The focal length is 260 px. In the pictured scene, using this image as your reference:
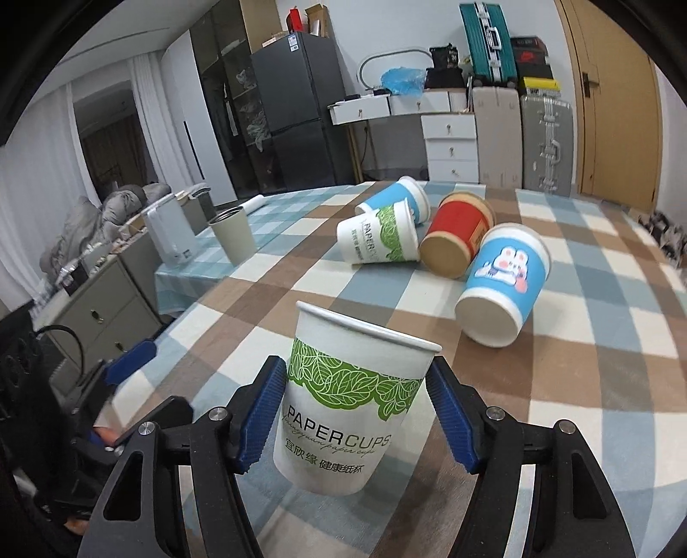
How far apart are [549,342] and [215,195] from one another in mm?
3328

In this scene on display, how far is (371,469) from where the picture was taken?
0.10 meters

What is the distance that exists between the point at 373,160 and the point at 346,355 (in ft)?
7.74

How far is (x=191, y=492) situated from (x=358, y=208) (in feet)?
1.18

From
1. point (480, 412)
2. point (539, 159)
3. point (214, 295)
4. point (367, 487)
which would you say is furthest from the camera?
point (539, 159)

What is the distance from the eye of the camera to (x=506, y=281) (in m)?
0.16

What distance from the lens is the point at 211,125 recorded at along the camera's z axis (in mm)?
2021

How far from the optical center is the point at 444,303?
0.24m

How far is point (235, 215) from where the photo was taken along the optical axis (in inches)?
19.62

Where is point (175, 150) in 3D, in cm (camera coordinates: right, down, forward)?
(-215.9, -175.3, 224.8)

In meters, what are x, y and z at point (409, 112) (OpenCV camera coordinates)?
(0.347, -1.190, 1.369)

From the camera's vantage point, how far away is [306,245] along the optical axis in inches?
15.39

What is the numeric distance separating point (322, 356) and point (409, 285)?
190mm

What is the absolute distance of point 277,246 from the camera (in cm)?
41.5

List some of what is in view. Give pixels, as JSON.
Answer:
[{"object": "green leaf band", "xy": [350, 404]}, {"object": "checked tablecloth", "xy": [580, 386]}]

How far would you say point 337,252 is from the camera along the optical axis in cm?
35.4

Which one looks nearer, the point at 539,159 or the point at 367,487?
the point at 367,487

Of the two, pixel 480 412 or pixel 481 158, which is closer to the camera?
pixel 480 412
